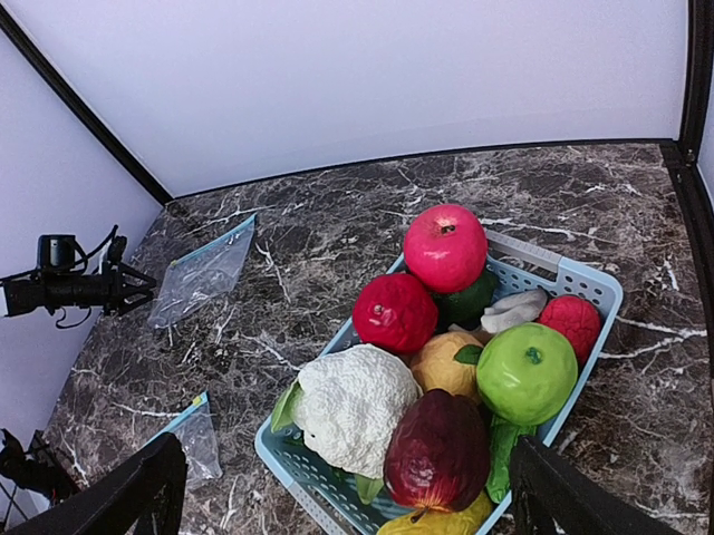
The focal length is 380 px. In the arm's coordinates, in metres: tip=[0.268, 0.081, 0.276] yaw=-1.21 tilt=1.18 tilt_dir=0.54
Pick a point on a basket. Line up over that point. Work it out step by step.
Basket: at (301, 470)
Spot straight below the gripper: (451, 497)
Offset right in the picture ~ -0.145 m
Offset up in the picture ~ 0.040 m
Picture right, in the arm's axes = (cos(yaw), sin(yaw)) = (cos(-1.21), sin(-1.21)) = (0.353, -0.936)
Picture up, in the arm's axes = (-sin(yaw), cos(yaw)) = (0.936, 0.353)
Move = offset right * picture right + offset up * picture up = -0.145 * (0.353, -0.936) + 0.040 * (0.936, 0.353) = (-0.014, 0.150) m
Goal = tip + move = (0.268, 0.081) + (-0.014, 0.150) = (0.254, 0.231) m
Distance to move = sqrt((-0.014)**2 + 0.150**2) = 0.151 m
Lined up already (within 0.02 m)? 0.151 >= 0.02, so no
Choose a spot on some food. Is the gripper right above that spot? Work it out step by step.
Food: at (444, 240)
Spot straight below the gripper: (451, 497)
Offset right in the picture ~ 0.024 m
Offset up in the picture ~ 0.195 m
Picture right, in the arm's axes = (cos(yaw), sin(yaw)) = (cos(-1.21), sin(-1.21)) = (0.353, -0.936)
Picture up, in the arm's axes = (-sin(yaw), cos(yaw)) = (0.936, 0.353)
Move = offset right * picture right + offset up * picture up = 0.024 * (0.353, -0.936) + 0.195 * (0.936, 0.353) = (0.191, 0.046) m
Goal = tip + move = (0.268, 0.081) + (0.191, 0.046) = (0.459, 0.127) m
Distance to move = sqrt(0.191**2 + 0.046**2) = 0.196 m
Lined up (within 0.02 m)? 0.196 >= 0.02, so no
